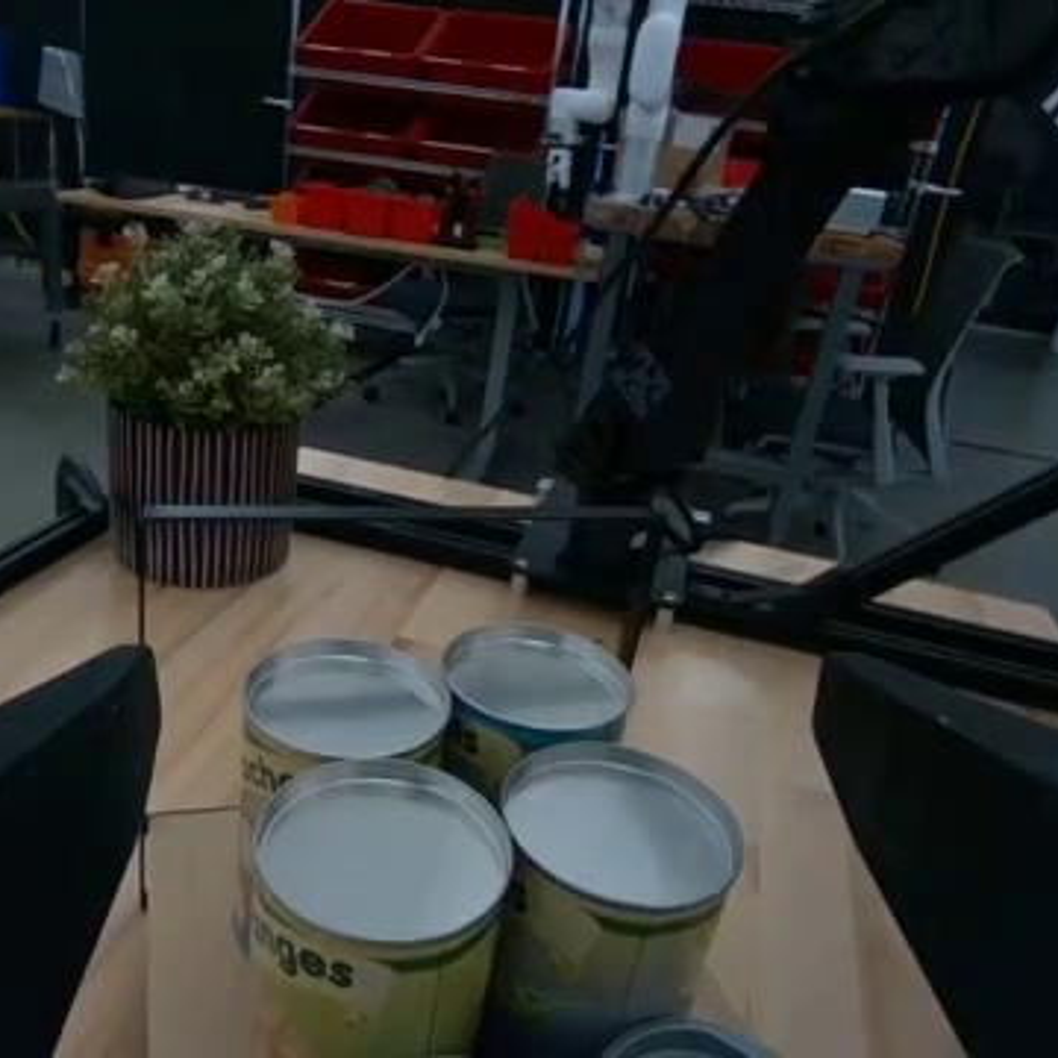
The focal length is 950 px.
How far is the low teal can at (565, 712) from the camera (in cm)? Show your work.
Real span ≈ 6.0 cm
Endpoints: (454, 712), (627, 712)
Span in pixels = 627 - 454 = 173 px
Depth = focal length × real span / span in pixels = 950 × 6.0 / 173 = 32.9 cm
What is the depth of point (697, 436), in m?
0.635
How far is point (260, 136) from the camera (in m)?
4.234
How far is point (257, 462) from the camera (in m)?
0.639
